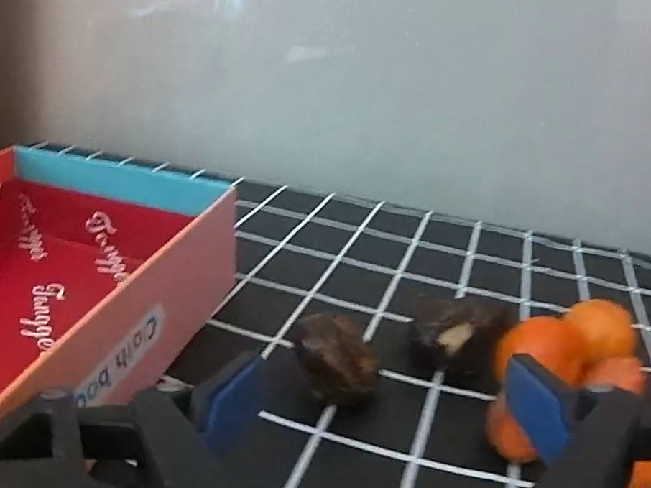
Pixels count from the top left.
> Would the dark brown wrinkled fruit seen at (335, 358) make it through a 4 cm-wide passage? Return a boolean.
true
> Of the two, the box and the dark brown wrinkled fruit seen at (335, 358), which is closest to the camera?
dark brown wrinkled fruit
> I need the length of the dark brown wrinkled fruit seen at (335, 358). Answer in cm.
3.9
